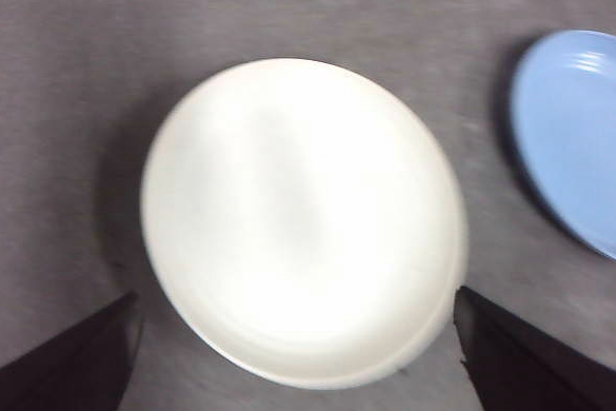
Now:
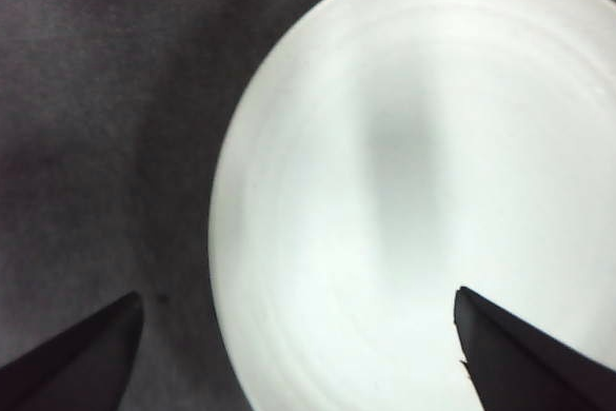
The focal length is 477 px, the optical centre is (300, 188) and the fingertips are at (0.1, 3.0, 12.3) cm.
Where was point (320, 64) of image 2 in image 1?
[217, 114]
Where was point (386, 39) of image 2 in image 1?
[259, 100]
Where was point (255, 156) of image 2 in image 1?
[172, 171]
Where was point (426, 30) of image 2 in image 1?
[283, 97]
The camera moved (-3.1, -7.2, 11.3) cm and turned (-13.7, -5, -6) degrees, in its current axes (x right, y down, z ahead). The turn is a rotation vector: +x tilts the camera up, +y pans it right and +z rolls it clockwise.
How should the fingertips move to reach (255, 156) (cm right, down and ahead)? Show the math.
In image 1: (172, 171)
Lens distortion: small
Corrected for the turn = (172, 171) rotated by (13.7, 5, 6) degrees = (220, 44)
Disparity in y = 44 - 156 = -112 px
Pixels from centre = 44 - 188 = -144 px
Depth = (focal length * move down - pixels from centre * move ahead) / disparity = (477 * (-7.2) - (-144) * 11.3) / (-112) = (-3434.4 - (-1627.2)) / (-112) = -1807.2 / (-112) = 16.1 cm
Right of the camera = (x - centre x) * depth / focal length = (255 - 300) * 16.1 / 477 = -1.5 cm
Down from the camera = (y - centre y) * depth / focal length = (156 - 188) * 16.1 / 477 = -1.1 cm
From the fingertips = (right, down, depth) - fingertips = (-1.5, -1.1, 16.1) - (0.1, 3.0, 12.3) = (-1.6, -4.1, 3.8) cm
Would the fingertips close on that exact spot? no
